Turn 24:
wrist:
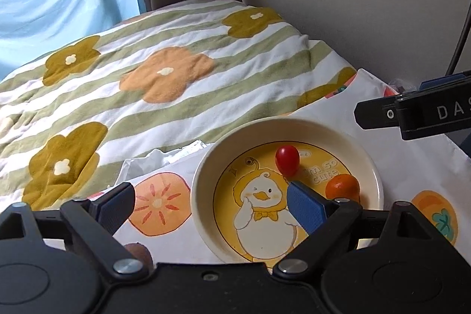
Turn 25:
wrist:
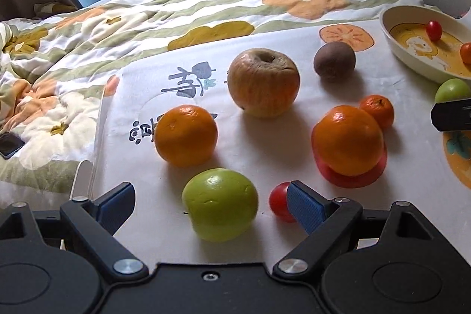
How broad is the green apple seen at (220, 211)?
50 mm.
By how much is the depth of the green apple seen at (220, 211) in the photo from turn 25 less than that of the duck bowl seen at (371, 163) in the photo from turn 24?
90 mm.
